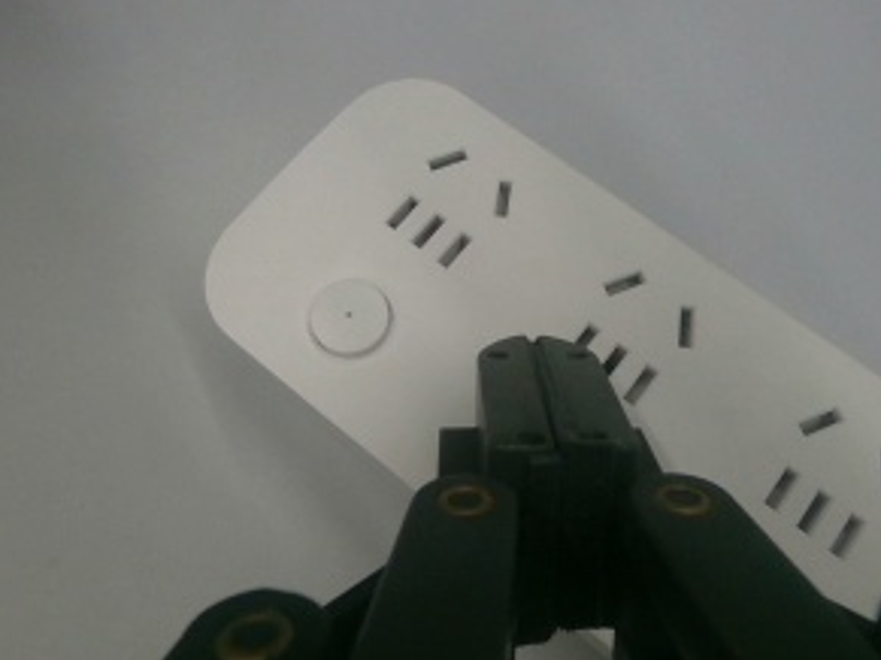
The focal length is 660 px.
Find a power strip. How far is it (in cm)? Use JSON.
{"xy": [667, 337], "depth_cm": 12.0}
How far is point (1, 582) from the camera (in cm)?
13.6
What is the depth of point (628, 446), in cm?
7.2
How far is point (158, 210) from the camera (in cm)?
16.2
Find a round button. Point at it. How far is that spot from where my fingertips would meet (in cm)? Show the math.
Where the fingertips would meet: at (511, 389), depth ≈ 11.2 cm
Round button: at (352, 316), depth ≈ 12.0 cm
Ahead = object depth − fingertip depth = 12.0 − 11.2 = 0.8 cm
Right of the fingertips ≈ -2.8 cm
Down from the fingertips ≈ -1.3 cm
Distance = √(ahead² + right² + down²) = √(0.8² + (-2.8)² + (-1.3)²) = 3.2 cm
